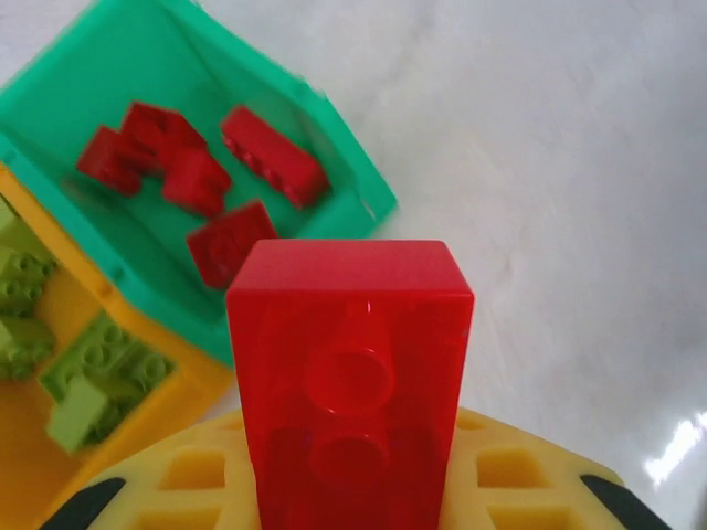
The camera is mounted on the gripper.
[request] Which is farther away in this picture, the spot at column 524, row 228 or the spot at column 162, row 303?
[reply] The spot at column 524, row 228.
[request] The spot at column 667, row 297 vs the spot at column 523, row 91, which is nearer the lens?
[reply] The spot at column 667, row 297.
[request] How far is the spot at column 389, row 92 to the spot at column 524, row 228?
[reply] 4.7 inches.
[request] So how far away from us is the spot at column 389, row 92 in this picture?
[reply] 10.8 inches.
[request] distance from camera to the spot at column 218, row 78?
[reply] 10.3 inches.
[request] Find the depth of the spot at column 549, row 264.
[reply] 9.4 inches.
